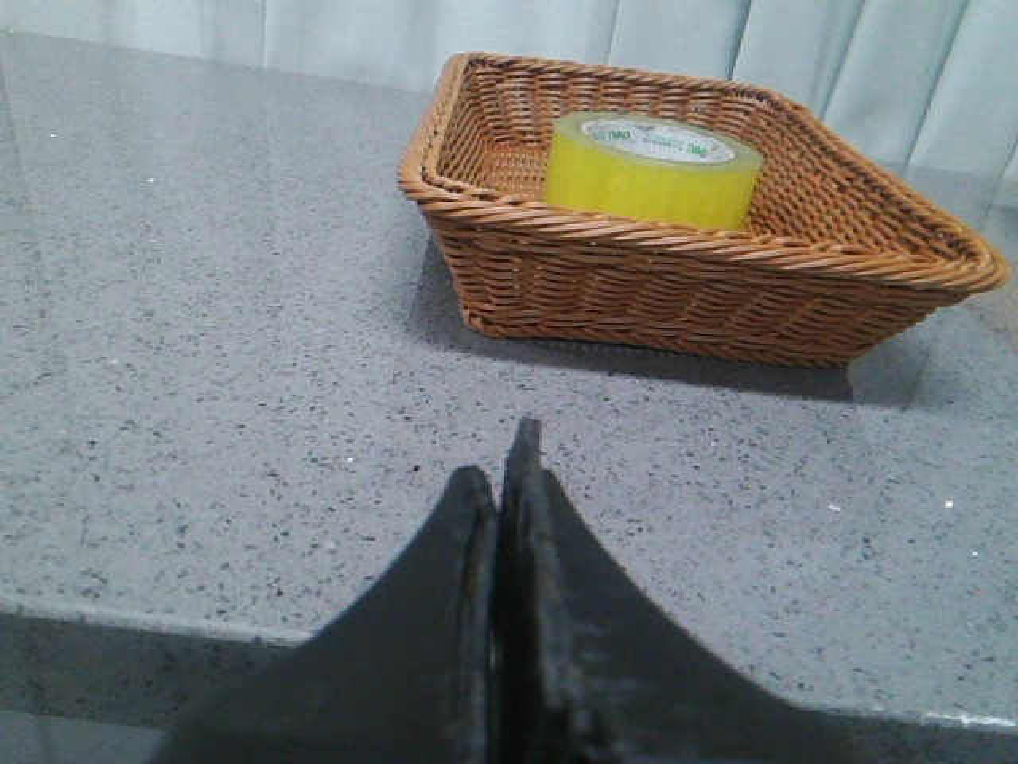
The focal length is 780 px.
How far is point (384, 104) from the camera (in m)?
0.692
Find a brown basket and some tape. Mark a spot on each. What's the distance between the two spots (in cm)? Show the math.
Brown basket: at (847, 258), depth: about 28.3 cm
Tape: at (633, 166), depth: about 37.1 cm
Difference across the image: about 8.3 cm
Depth difference = 37.1 - 28.3 = 8.8 cm
Distance = sqrt(difference across the image^2 + depth difference^2) = sqrt(8.3^2 + 8.8^2) = 12.1 cm
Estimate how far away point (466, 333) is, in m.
0.335
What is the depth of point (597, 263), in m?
0.292
